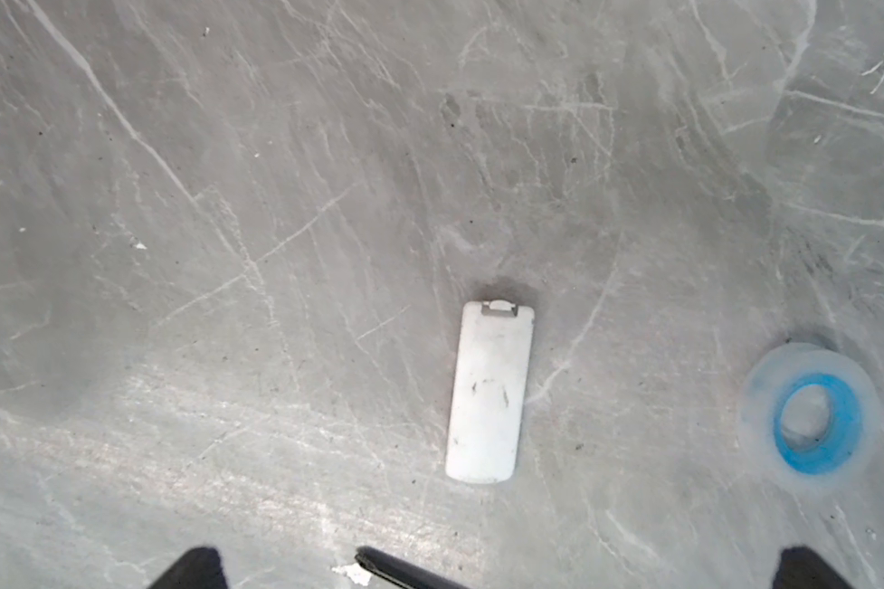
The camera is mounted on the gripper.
Q: To group a napkin with the blue-and-white tape roll, which side of the photo, left or right, should it be placed on?
A: right
Q: Would shifting the gripper slightly rightward, as seen by the camera, bring it nearer to the blue-and-white tape roll?
A: yes
